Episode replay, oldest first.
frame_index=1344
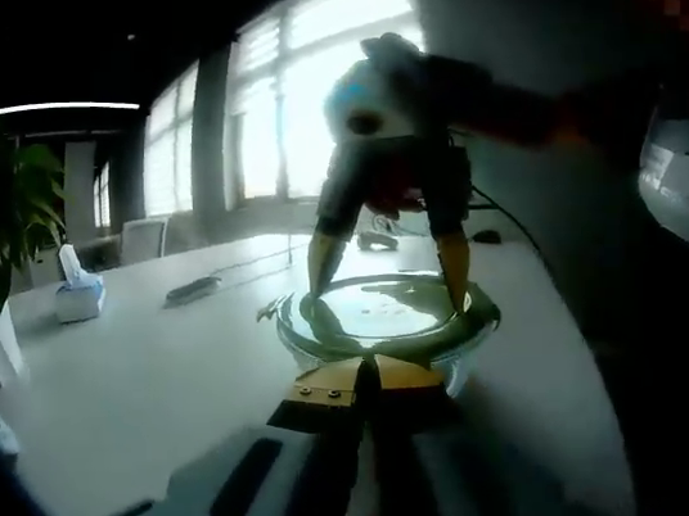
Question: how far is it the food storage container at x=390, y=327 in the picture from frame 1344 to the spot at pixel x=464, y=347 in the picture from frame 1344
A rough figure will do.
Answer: 50 millimeters

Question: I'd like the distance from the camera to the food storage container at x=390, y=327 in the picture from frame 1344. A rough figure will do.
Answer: 170 millimeters

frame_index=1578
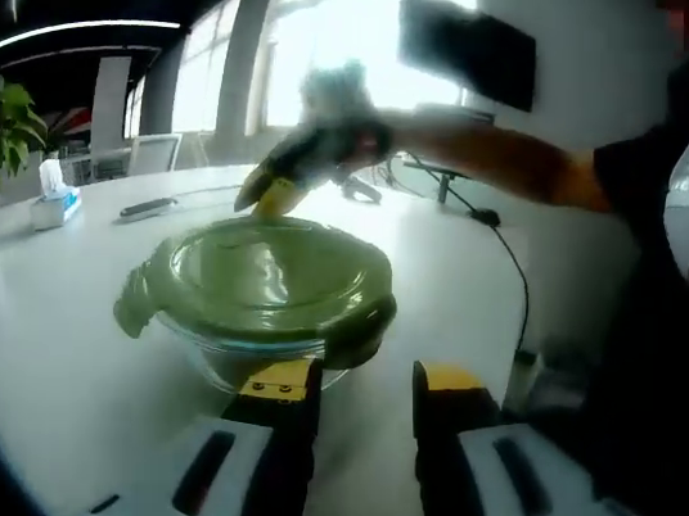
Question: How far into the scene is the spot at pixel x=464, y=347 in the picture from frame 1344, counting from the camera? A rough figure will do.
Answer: 139 millimeters

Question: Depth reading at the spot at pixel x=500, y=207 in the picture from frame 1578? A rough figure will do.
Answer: 1005 millimeters

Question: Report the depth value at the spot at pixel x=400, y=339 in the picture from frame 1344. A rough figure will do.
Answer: 144 millimeters

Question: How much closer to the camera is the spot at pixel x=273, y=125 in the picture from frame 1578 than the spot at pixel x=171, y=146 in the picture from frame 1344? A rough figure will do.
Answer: 760 millimeters

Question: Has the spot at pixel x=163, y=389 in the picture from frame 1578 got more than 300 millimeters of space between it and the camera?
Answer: No

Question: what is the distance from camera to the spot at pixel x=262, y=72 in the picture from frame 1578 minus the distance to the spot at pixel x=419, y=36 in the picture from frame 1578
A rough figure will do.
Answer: 1232 millimeters

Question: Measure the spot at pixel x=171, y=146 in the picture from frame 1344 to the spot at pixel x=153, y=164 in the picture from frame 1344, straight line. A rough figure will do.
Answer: 689 millimeters

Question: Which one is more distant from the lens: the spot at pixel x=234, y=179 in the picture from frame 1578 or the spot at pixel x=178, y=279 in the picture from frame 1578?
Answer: The spot at pixel x=234, y=179 in the picture from frame 1578

